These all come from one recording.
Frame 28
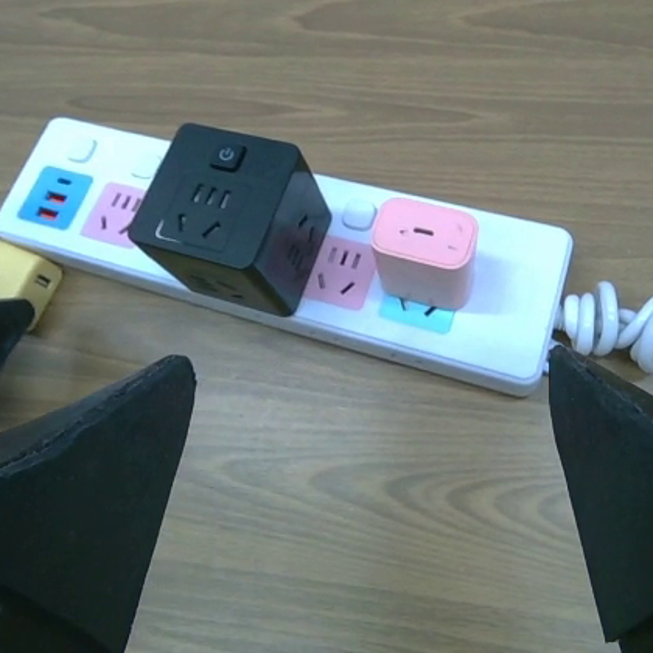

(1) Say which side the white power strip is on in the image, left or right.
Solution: Right.
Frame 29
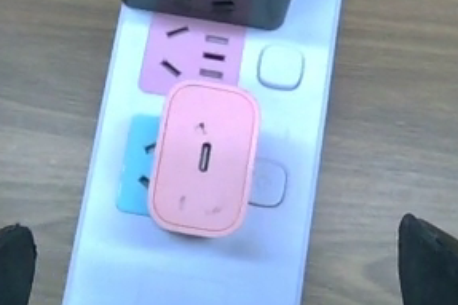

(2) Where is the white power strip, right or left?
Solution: Left.
